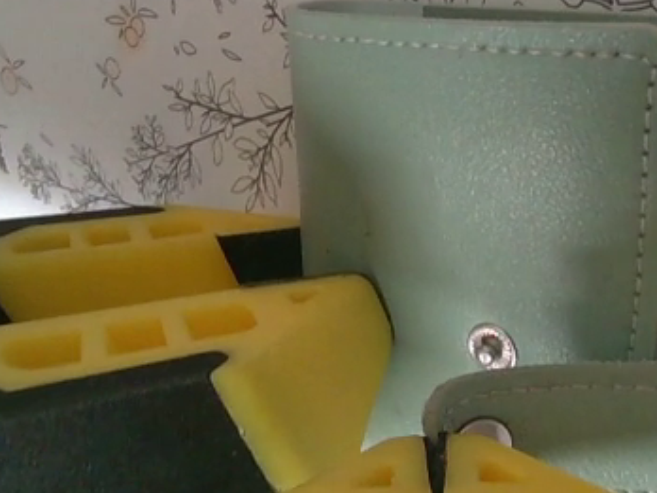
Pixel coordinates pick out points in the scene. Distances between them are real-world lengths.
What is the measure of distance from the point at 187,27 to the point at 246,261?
57mm

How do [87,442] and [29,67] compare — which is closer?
[87,442]

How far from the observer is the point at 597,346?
10.5 cm

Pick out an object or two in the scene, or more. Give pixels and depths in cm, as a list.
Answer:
- grey-green card holder (478, 195): 10.7 cm
- snap strap (629, 412): 9.5 cm

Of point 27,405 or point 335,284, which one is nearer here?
point 27,405

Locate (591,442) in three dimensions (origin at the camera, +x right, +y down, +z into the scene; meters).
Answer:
(0.036, 0.027, 0.098)

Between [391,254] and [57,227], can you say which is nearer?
[391,254]

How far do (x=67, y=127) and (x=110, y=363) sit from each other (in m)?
0.128

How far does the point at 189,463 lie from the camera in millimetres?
99

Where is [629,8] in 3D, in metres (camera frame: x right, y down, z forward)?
(0.044, -0.035, 0.101)

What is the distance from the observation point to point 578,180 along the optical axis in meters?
0.097

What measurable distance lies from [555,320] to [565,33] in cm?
4.2

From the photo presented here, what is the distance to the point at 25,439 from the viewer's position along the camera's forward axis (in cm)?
9.2

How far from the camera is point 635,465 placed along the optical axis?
9.9 centimetres

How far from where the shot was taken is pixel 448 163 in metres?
0.108

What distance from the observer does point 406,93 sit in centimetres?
10.8

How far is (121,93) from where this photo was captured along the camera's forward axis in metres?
0.190

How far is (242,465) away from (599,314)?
53 millimetres
